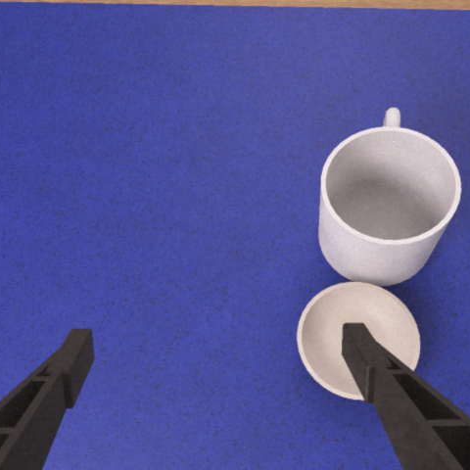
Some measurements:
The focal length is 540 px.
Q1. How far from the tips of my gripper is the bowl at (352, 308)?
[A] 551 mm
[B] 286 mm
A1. B

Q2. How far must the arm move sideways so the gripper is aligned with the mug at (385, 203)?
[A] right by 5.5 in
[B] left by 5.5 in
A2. A

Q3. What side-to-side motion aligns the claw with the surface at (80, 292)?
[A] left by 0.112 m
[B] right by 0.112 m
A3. A

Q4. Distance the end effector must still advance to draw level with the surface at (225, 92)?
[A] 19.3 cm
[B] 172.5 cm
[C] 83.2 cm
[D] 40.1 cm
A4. D

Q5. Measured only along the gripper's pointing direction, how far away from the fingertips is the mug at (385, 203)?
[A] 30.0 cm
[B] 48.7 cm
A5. A

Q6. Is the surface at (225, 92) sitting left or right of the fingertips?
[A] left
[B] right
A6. B

